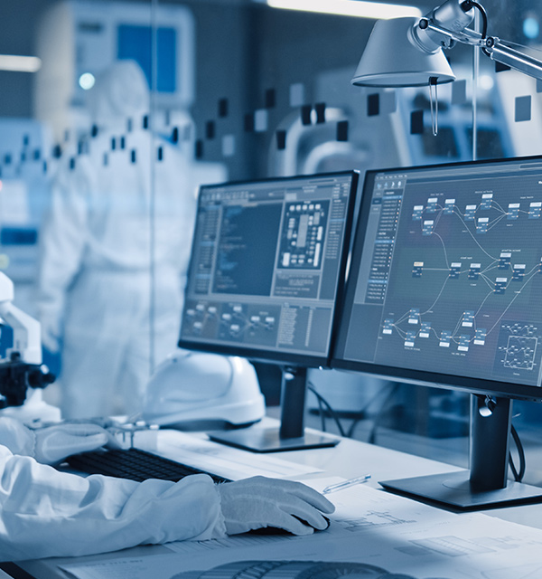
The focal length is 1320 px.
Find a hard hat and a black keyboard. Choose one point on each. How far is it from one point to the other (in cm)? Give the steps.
Hard hat: at (203, 392), depth ≈ 253.0 cm
Black keyboard: at (134, 465), depth ≈ 209.8 cm
Offset in the image plane ≈ 12.1 cm
Depth offset = 253.0 - 209.8 = 43.2 cm
Total distance = sqrt(offset in the image plane^2 + depth offset^2) = sqrt(12.1^2 + 43.2^2) = 44.9 cm
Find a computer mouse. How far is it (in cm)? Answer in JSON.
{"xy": [284, 531], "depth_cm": 181.2}
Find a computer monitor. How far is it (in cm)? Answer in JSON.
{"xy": [271, 285], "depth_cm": 239.5}
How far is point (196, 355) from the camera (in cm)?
260.5
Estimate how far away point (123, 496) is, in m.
1.778
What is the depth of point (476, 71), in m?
2.356
